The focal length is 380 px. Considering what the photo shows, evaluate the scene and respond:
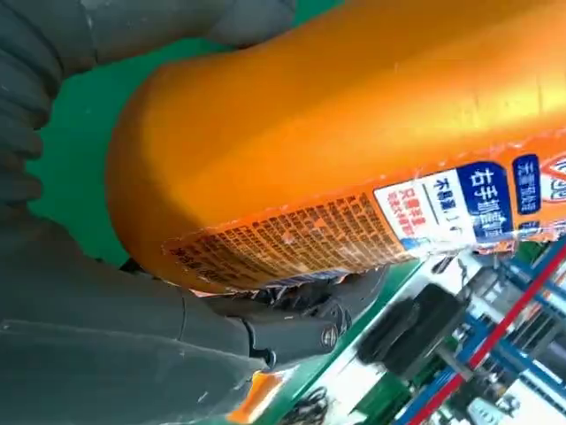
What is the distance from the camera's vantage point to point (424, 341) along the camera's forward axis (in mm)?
898

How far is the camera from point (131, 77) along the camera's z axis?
247 millimetres

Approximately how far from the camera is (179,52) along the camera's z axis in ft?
0.839

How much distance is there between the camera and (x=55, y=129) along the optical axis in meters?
0.238

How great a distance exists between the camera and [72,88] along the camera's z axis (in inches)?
9.08

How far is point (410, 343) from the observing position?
89.5cm

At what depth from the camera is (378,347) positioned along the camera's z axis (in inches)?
33.18

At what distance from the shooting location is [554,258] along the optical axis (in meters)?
2.146

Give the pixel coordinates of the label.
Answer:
(468, 200)
